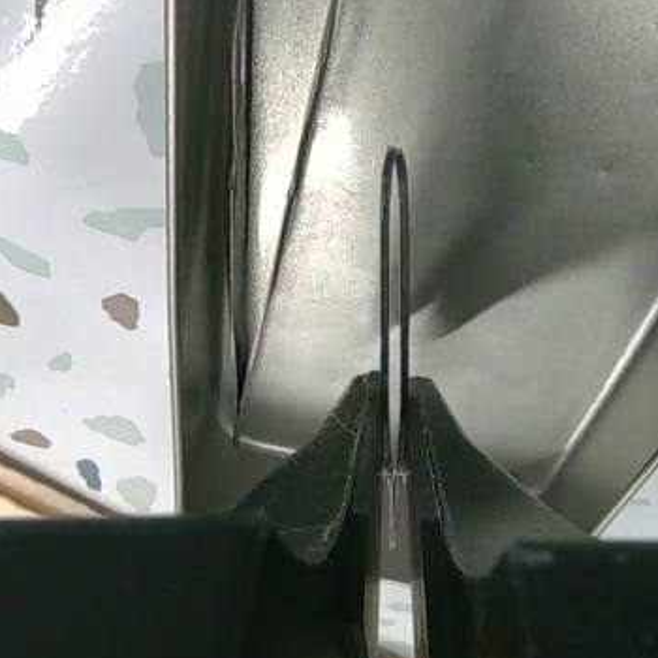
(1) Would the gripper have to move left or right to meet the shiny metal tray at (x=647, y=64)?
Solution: The shiny metal tray at (x=647, y=64) lies to the gripper's right.
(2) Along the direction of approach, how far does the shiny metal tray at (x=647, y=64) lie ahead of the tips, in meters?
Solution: In the gripper's forward direction, the gap from the tips to the shiny metal tray at (x=647, y=64) measures 0.017 m.
